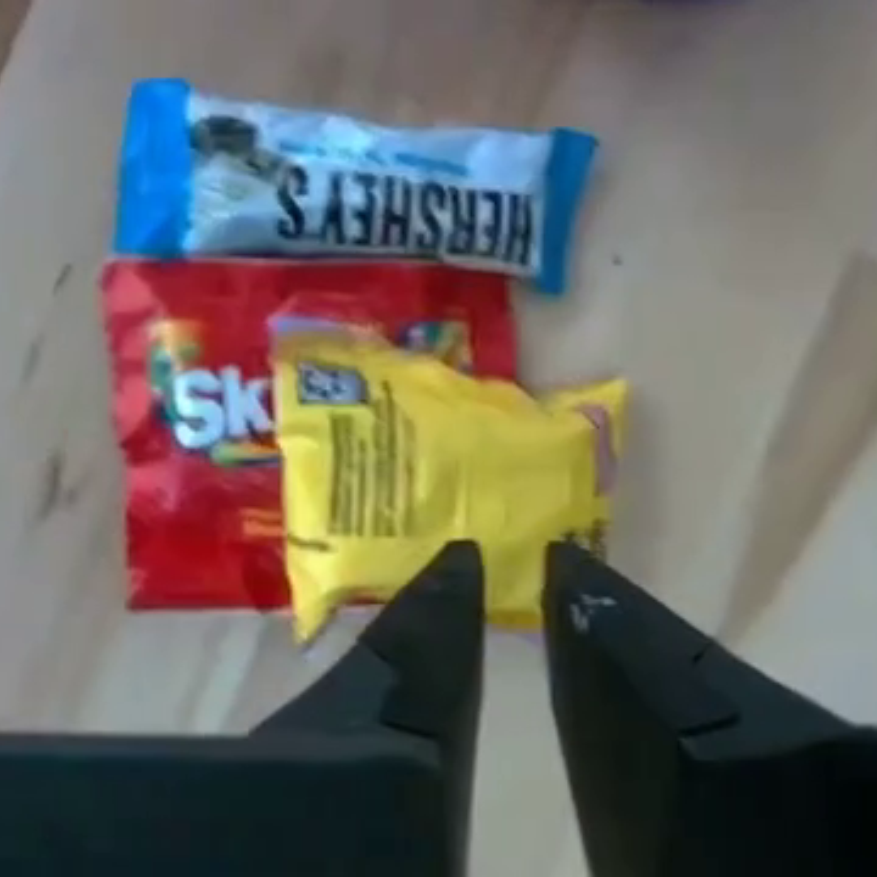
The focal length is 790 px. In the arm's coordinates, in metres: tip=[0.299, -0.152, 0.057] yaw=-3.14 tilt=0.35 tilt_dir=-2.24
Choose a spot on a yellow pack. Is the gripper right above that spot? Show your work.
Yellow pack: at (432, 476)
Where the gripper would land: (458, 532)
Error right in the image: about -0.005 m
Error up in the image: about 0.011 m
Image right, in the arm's axes = (cos(yaw), sin(yaw)) = (cos(-3.14), sin(-3.14)) = (-1.000, -0.002)
Image up, in the arm's axes = (-sin(yaw), cos(yaw)) = (0.002, -1.000)
Move = error right * image right + error up * image up = -0.005 * (-1.000, -0.002) + 0.011 * (0.002, -1.000) = (0.005, -0.011) m
Target = tip + move = (0.299, -0.152) + (0.005, -0.011) = (0.304, -0.163) m
Length of the move = sqrt(0.005^2 + (-0.011)^2) = 0.012 m
Lined up (within 0.02 m)? 0.012 < 0.02, so yes
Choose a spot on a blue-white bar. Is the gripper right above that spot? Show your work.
Blue-white bar: at (359, 208)
Where the gripper would land: (458, 532)
Error right in the image: about -0.016 m
Error up in the image: about 0.061 m
Image right, in the arm's axes = (cos(yaw), sin(yaw)) = (cos(-3.14), sin(-3.14)) = (-1.000, -0.002)
Image up, in the arm's axes = (-sin(yaw), cos(yaw)) = (0.002, -1.000)
Move = error right * image right + error up * image up = -0.016 * (-1.000, -0.002) + 0.061 * (0.002, -1.000) = (0.016, -0.061) m
Target = tip + move = (0.299, -0.152) + (0.016, -0.061) = (0.315, -0.213) m
Length of the move = sqrt(0.016^2 + (-0.061)^2) = 0.063 m
Lined up (within 0.02 m)? 0.063 >= 0.02, so no
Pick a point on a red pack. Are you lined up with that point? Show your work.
Red pack: at (191, 488)
Where the gripper would land: (458, 532)
Error right in the image: about -0.049 m
Error up in the image: about 0.007 m
Image right, in the arm's axes = (cos(yaw), sin(yaw)) = (cos(-3.14), sin(-3.14)) = (-1.000, -0.002)
Image up, in the arm's axes = (-sin(yaw), cos(yaw)) = (0.002, -1.000)
Move = error right * image right + error up * image up = -0.049 * (-1.000, -0.002) + 0.007 * (0.002, -1.000) = (0.049, -0.007) m
Target = tip + move = (0.299, -0.152) + (0.049, -0.007) = (0.348, -0.159) m
Length of the move = sqrt(0.049^2 + (-0.007)^2) = 0.049 m
Lined up (within 0.02 m)? 0.049 >= 0.02, so no
